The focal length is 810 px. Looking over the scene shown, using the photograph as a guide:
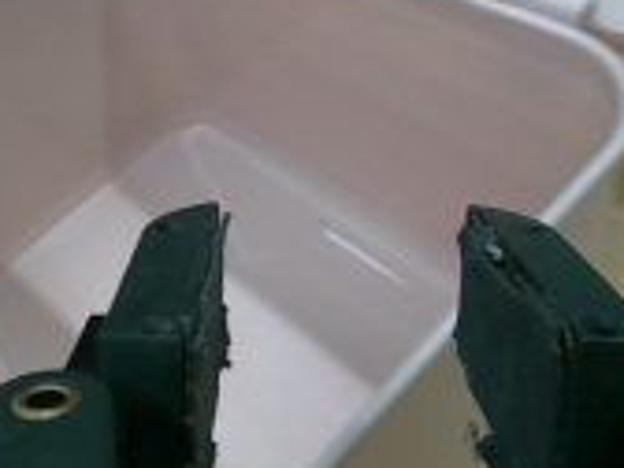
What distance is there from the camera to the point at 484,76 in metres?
0.21

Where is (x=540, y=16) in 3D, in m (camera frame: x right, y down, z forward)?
(0.053, -0.050, 0.188)

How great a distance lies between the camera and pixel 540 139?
8.07 inches

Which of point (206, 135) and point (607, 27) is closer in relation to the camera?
point (607, 27)

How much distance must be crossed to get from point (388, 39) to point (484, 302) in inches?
5.72

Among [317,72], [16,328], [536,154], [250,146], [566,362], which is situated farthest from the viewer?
[250,146]

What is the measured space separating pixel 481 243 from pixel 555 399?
2.5 cm

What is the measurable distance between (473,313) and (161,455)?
0.04 meters

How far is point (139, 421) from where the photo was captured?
7.5cm

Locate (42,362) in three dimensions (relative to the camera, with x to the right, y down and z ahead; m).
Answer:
(-0.104, 0.049, 0.306)

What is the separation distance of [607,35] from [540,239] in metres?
0.11

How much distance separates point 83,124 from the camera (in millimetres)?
329

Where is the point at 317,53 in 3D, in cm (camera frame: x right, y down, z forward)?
(0.2, -5.8, 25.9)

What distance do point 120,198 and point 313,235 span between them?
0.294 ft

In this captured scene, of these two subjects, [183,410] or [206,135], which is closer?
[183,410]

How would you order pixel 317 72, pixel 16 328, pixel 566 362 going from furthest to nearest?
1. pixel 16 328
2. pixel 317 72
3. pixel 566 362

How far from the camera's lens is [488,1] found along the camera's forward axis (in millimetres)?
193

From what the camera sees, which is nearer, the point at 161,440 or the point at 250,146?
the point at 161,440

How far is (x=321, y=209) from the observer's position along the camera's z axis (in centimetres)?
33.0

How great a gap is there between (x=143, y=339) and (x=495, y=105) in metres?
0.16

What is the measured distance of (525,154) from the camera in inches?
8.39

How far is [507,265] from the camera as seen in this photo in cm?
9.2

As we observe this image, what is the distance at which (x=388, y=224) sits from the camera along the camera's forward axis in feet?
1.03
